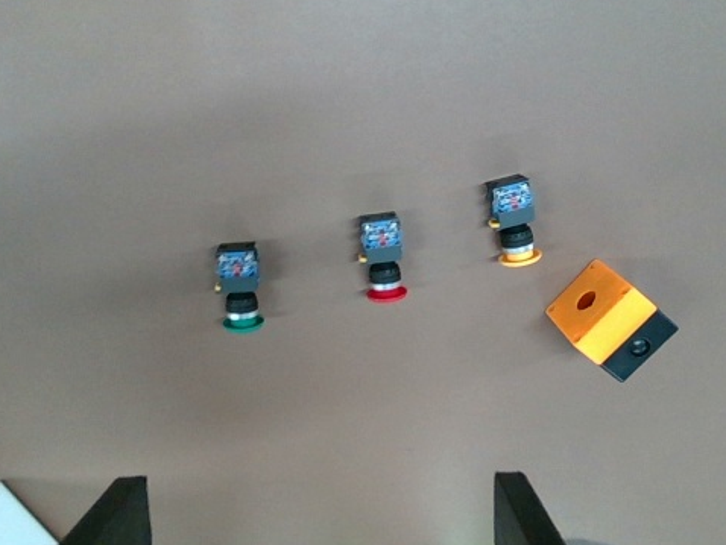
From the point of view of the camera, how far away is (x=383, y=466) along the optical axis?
0.643m

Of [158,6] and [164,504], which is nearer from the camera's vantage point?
[158,6]

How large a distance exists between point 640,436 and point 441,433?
226mm

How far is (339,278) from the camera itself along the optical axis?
55.9 centimetres

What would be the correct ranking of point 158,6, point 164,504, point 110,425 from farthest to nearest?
point 164,504
point 110,425
point 158,6

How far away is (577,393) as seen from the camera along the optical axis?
625 mm

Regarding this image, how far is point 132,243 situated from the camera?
1.747ft

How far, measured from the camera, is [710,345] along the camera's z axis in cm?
61.4

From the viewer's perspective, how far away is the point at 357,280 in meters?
0.561

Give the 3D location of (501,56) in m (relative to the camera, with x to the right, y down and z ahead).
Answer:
(0.118, -0.182, 0.495)

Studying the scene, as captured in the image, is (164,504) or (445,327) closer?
(445,327)

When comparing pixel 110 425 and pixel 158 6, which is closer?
pixel 158 6

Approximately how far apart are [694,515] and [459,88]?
583mm

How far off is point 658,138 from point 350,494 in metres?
0.479

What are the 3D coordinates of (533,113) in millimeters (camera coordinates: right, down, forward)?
(150, -140, 514)

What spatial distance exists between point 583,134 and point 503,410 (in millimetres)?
294

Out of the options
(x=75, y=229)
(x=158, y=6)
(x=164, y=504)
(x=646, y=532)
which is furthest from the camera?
(x=646, y=532)

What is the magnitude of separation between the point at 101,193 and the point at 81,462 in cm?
29.4

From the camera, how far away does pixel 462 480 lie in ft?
2.156

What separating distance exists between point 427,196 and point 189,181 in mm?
213

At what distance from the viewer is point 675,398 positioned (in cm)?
63.6

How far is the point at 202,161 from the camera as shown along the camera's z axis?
51.0cm

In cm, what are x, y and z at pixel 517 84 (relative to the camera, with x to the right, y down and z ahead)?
(13.3, -16.2, 50.4)
